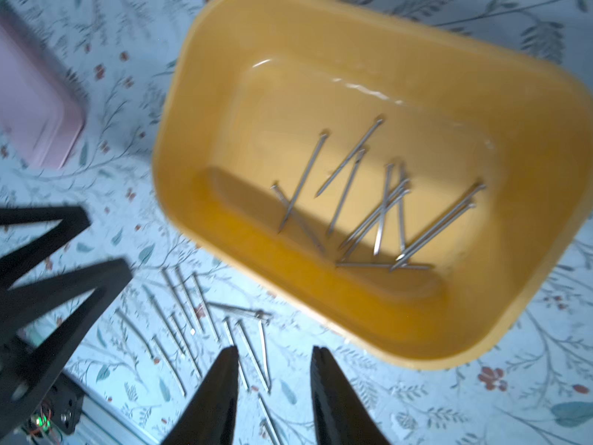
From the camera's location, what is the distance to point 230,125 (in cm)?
22.8

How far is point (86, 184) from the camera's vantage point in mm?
292

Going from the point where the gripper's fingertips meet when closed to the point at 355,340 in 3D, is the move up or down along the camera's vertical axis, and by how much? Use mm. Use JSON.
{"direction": "down", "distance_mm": 19}

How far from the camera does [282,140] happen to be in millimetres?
221

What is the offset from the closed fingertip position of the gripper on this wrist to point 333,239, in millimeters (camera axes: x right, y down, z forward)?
(38, -35, 123)

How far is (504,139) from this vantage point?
0.175 meters

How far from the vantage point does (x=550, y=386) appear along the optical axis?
0.642ft

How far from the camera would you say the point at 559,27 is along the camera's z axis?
0.173m

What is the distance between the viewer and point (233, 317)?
0.257m

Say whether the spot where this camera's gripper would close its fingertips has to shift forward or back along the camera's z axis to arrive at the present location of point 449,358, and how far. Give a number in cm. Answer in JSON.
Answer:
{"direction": "forward", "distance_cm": 4.8}

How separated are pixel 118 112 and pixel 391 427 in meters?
0.405

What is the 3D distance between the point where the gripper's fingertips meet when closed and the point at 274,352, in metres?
0.169

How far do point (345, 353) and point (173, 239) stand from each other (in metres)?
0.205

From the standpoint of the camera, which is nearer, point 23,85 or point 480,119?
point 480,119

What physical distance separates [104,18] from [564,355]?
1.668ft

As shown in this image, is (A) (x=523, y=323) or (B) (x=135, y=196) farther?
(B) (x=135, y=196)

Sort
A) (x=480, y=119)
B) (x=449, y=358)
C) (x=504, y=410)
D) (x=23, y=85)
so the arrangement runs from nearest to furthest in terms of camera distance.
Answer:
(x=449, y=358)
(x=480, y=119)
(x=504, y=410)
(x=23, y=85)

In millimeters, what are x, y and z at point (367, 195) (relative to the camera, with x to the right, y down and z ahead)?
(57, -20, 208)

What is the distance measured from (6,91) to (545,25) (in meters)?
0.518

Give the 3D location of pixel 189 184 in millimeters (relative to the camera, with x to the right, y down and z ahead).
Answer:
(-94, -31, 211)

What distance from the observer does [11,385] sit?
0.331 ft

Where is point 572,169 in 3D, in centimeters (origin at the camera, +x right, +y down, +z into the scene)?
(13.1, -2.4, 12.9)

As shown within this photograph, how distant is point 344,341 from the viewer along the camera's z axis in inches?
9.04

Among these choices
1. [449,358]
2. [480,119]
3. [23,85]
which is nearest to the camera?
[449,358]

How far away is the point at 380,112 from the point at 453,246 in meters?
0.109

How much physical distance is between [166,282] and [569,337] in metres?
0.345
